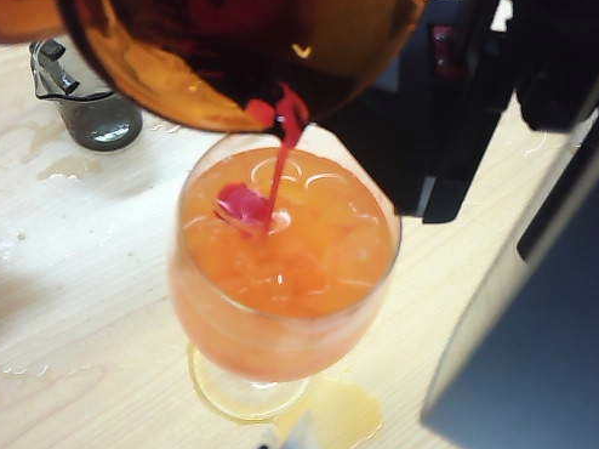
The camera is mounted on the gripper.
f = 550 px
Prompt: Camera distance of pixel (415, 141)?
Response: About 13 centimetres.

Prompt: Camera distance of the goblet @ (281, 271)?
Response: About 16 centimetres.

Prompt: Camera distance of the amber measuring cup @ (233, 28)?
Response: About 11 centimetres.

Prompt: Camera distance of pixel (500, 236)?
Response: About 39 centimetres.

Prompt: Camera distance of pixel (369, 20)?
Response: About 10 centimetres.

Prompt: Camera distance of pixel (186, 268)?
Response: About 17 centimetres.

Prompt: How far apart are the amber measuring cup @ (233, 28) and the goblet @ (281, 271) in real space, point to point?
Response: Straight line: 8 centimetres.

